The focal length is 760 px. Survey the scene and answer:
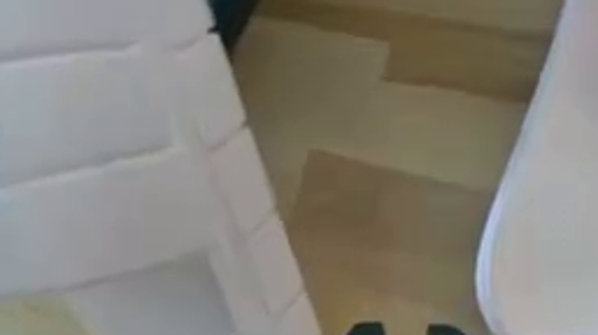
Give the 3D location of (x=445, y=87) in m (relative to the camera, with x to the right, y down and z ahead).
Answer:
(0.052, -0.028, 0.266)

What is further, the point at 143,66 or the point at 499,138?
the point at 499,138

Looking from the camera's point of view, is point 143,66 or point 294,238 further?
point 294,238

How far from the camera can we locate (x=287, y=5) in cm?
28.8

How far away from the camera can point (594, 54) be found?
0.227 metres

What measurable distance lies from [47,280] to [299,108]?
0.141 metres

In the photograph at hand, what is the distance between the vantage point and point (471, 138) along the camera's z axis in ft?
0.857

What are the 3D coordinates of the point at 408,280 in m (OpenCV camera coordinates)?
(0.039, 0.040, 0.263)

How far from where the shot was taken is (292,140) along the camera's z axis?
0.923 feet

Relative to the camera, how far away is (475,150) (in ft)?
0.853

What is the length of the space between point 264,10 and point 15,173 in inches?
6.07

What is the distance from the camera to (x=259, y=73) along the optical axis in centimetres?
28.9

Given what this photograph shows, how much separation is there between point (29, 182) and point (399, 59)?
0.153 metres

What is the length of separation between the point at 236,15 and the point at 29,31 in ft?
0.441

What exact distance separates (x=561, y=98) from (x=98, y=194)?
0.142 meters

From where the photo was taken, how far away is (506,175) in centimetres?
23.2

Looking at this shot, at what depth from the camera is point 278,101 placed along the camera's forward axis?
28.5 centimetres

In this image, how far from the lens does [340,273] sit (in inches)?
10.65

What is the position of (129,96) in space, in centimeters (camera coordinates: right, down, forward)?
(-3.5, -1.5, 16.3)

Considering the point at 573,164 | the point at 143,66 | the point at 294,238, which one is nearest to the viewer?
the point at 143,66

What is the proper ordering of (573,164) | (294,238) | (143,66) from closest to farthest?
1. (143,66)
2. (573,164)
3. (294,238)

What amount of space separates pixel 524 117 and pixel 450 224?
4.4cm
